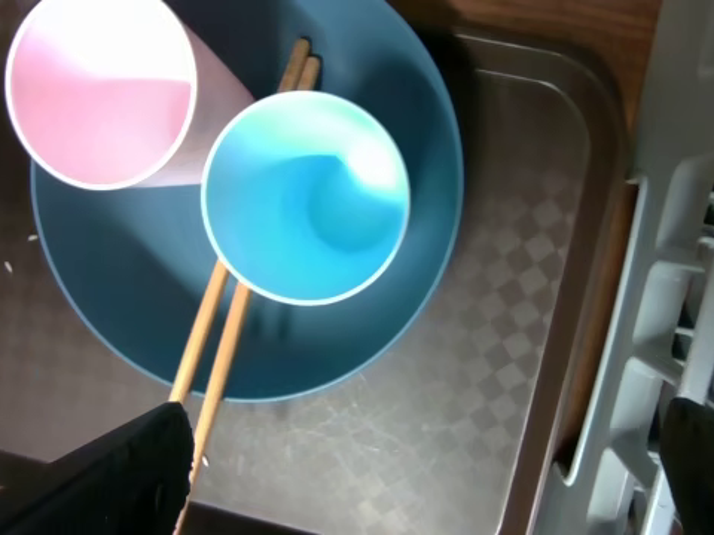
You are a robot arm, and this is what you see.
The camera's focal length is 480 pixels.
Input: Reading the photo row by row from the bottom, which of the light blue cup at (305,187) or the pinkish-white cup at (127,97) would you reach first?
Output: the light blue cup
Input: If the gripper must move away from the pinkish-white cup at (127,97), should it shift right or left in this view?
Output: right
